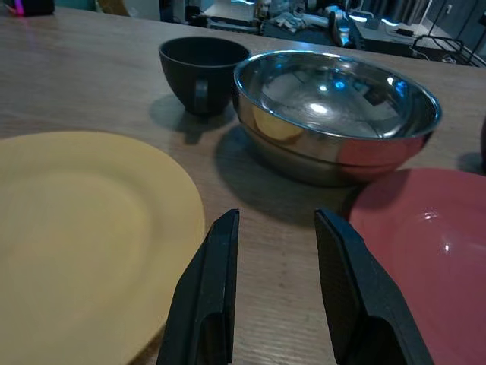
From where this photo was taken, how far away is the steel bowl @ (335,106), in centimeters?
I'd estimate 31.4 centimeters.
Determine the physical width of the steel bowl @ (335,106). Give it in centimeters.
I'd say 15.0 centimeters.
